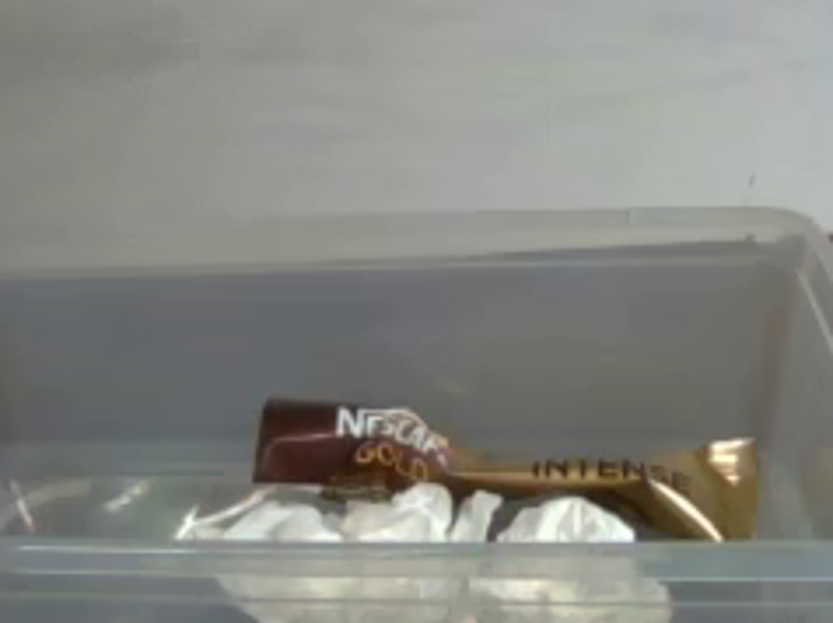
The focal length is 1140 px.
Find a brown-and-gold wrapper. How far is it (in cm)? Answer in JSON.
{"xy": [362, 453], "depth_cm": 37.8}
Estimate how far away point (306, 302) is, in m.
0.406
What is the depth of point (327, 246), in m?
0.398
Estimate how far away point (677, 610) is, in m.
0.234
